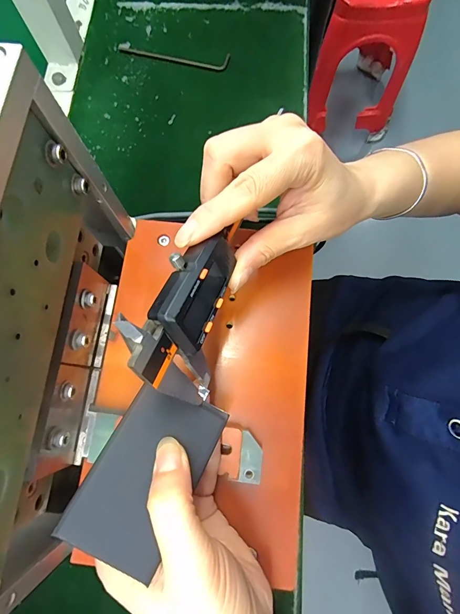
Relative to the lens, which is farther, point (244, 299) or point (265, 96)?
point (265, 96)

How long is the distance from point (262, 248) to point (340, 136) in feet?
4.56

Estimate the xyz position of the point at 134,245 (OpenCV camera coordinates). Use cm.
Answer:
(-7.2, -4.6, 24.9)

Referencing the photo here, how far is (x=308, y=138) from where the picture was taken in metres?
0.17

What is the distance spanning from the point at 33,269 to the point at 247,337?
0.14 metres

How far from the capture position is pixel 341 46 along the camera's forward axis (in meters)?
0.96

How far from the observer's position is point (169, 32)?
0.44 meters

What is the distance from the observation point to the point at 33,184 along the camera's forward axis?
0.14m

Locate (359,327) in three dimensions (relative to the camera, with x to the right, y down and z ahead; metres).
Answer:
(0.158, 0.025, 0.402)

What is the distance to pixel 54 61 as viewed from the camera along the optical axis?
1.402 feet

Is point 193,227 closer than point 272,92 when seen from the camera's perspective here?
Yes

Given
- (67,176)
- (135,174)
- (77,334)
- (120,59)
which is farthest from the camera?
(120,59)

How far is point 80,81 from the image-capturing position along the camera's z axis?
1.400ft

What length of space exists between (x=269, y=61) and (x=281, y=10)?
0.09 m

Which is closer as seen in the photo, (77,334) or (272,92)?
(77,334)

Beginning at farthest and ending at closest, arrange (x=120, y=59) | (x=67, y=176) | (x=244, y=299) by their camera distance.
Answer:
(x=120, y=59) → (x=244, y=299) → (x=67, y=176)

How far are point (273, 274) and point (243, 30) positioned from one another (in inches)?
15.43

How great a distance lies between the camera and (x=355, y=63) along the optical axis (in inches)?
52.50

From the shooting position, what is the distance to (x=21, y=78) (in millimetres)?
127

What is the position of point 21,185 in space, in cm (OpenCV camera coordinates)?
(-8.7, -5.1, 13.8)

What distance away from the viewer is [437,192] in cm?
29.6

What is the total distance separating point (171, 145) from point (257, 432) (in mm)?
352

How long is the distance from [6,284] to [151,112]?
363 millimetres
